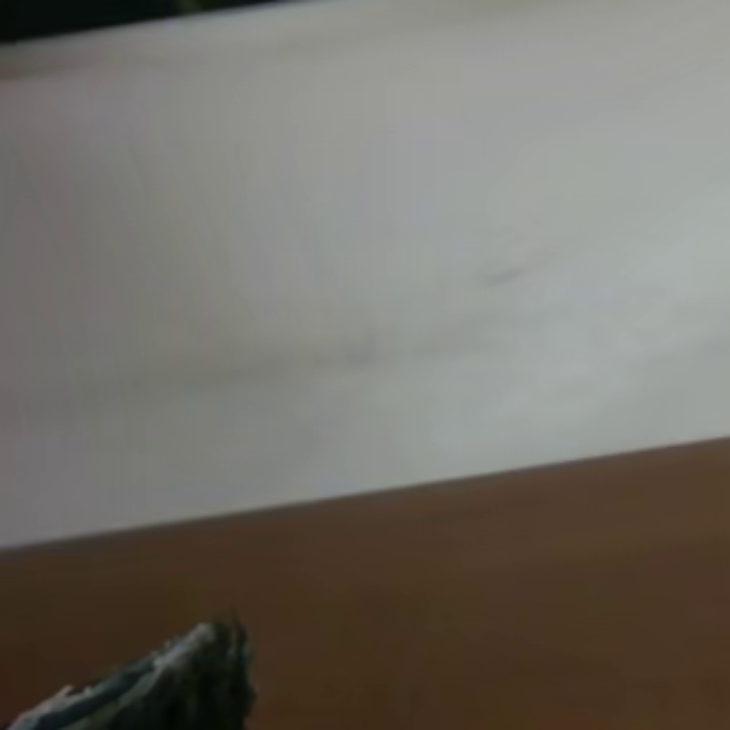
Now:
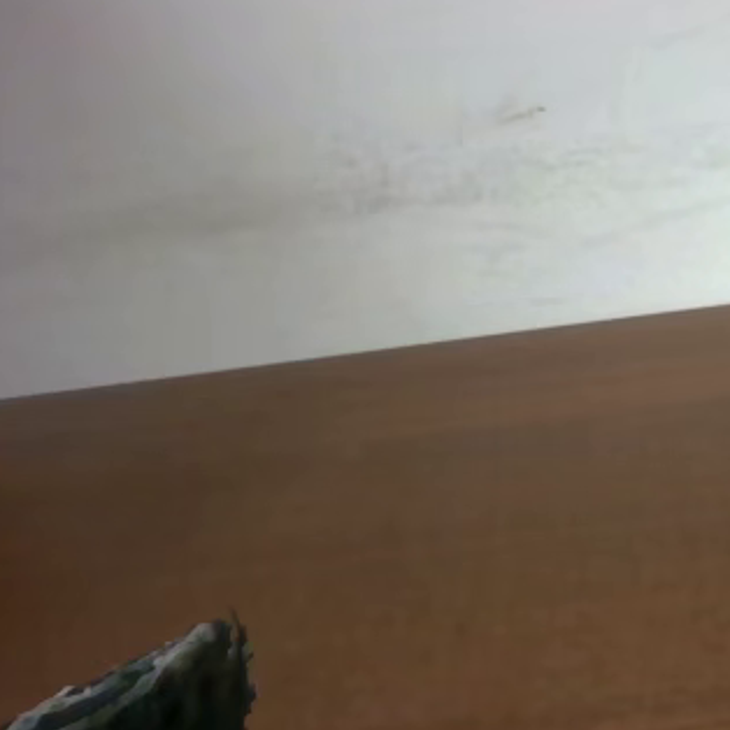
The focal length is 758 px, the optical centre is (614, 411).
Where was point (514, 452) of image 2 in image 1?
[505, 599]
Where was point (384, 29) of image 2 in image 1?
[382, 206]
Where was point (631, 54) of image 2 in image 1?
[606, 225]
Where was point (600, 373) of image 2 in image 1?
[584, 514]
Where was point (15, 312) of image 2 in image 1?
[15, 464]
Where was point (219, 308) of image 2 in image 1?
[216, 455]
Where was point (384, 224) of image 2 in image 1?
[378, 376]
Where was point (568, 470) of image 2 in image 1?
[557, 618]
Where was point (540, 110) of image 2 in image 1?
[524, 273]
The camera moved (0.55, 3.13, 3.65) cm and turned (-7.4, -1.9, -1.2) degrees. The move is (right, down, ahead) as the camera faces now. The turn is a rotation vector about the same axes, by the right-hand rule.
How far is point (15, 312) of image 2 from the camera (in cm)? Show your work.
In image 1: (15, 464)
Lens distortion: too large to triangulate
Estimated depth: about 59.9 cm
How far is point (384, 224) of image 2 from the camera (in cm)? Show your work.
In image 1: (378, 376)
Lens distortion: small
Corrected for the turn = (378, 376) rotated by (7.4, 1.9, 1.2) degrees = (404, 273)
Shift in y = 273 - 224 = 49 px
Pixels from centre = 273 - 411 = -138 px
Depth = (focal length * move down - pixels from centre * move ahead) / shift = (758 * 3.13 - (-138) * 3.65) / 49 = (2372.54 - (-503.7)) / 49 = 2876.24 / 49 = 58.7 cm
